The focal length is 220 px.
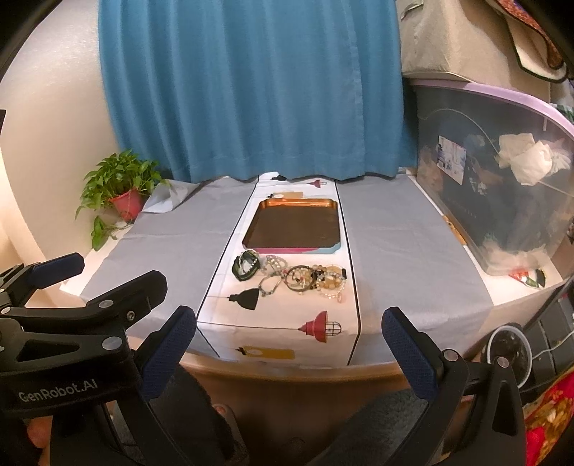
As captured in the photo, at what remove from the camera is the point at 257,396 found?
699mm

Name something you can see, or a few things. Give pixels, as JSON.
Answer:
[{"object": "fan", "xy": [507, 352]}]

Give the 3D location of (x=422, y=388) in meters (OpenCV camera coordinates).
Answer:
(0.055, 0.060, 0.063)

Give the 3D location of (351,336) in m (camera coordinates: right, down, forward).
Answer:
(0.117, 0.171, 0.367)

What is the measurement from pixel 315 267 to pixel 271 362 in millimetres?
252

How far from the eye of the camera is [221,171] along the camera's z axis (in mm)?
930

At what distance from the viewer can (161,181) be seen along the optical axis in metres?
0.769

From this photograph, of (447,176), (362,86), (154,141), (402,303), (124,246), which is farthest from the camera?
(154,141)

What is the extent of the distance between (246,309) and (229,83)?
0.755 m

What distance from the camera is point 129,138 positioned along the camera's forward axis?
0.771 m

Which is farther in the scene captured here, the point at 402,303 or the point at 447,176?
the point at 447,176

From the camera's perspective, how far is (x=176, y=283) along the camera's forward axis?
49.6 centimetres

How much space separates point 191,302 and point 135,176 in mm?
577

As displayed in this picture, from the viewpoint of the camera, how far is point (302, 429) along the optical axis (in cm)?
58.0

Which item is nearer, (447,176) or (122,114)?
(447,176)

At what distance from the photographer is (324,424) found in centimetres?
58.7

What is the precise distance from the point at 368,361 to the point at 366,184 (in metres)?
0.643

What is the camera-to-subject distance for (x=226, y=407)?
61.5cm
